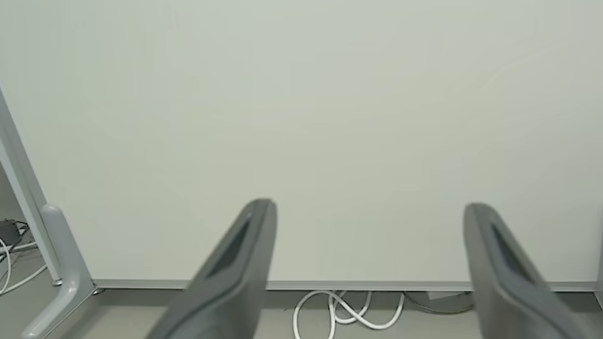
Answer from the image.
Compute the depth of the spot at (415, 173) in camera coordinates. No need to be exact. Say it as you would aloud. six hundred ninety-six millimetres
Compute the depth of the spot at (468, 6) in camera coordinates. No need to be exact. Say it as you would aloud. five hundred eighty-three millimetres
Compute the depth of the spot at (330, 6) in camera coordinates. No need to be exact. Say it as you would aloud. six hundred thirty-three millimetres
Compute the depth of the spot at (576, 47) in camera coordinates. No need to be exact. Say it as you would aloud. five hundred sixty-four millimetres
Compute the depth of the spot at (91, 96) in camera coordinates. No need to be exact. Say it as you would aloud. seven hundred ninety-six millimetres
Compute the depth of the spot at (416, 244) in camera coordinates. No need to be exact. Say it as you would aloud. seven hundred forty-six millimetres
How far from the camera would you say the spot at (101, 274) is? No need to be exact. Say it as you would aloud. nine hundred sixty-four millimetres
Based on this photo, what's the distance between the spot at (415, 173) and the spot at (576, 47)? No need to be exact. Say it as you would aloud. two hundred seventy-five millimetres
